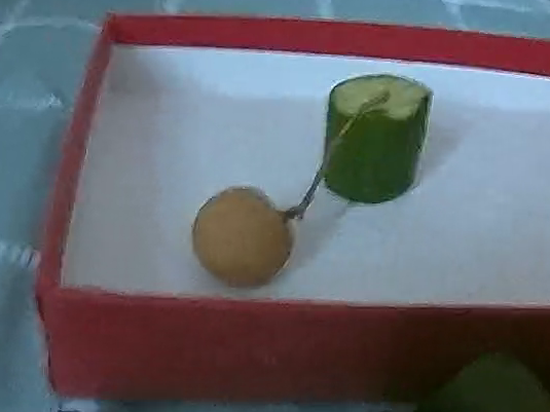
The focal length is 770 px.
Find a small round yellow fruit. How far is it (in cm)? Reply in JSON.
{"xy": [241, 235], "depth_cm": 21.2}
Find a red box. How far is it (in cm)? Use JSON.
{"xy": [115, 342], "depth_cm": 17.2}
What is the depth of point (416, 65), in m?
0.34
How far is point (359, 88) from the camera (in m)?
0.26
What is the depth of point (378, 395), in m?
0.18
